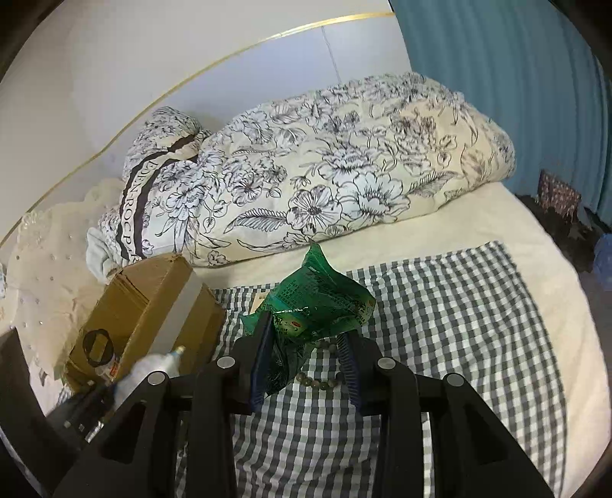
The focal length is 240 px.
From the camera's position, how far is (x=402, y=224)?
43.4cm

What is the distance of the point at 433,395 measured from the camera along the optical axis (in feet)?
0.201

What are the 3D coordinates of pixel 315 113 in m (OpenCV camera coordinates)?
(0.027, -0.382, 0.544)

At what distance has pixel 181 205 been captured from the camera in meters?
0.476

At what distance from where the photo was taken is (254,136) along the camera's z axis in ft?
1.786

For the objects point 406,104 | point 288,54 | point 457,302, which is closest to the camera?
point 457,302

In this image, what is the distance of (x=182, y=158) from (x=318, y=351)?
698mm

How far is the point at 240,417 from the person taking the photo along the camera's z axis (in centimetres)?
25.5

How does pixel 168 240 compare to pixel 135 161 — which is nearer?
pixel 168 240

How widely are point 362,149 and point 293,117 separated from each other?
0.806ft

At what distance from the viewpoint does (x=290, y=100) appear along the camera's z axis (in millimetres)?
569

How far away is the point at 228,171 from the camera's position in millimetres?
478

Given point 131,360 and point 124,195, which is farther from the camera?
point 124,195

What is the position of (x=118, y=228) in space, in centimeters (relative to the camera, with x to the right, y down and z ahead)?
(-54.0, -8.4, 52.2)

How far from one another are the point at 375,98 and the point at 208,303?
1.957 ft

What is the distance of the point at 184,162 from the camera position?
0.568 metres

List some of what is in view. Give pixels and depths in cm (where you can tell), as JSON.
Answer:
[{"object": "grey-and-white checked cloth", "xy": [459, 326], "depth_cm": 24.1}, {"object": "greenish bead bracelet", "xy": [321, 377]}, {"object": "crumpled green foil packet", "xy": [318, 303], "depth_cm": 10.9}]

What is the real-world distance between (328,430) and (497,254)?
1.132 ft
